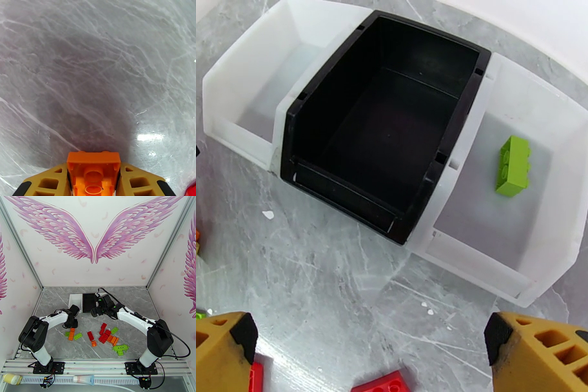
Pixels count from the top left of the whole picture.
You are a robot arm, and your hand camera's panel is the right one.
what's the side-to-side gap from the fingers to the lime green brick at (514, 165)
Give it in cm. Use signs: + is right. +12.5
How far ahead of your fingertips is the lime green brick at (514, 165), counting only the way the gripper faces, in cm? 14.2
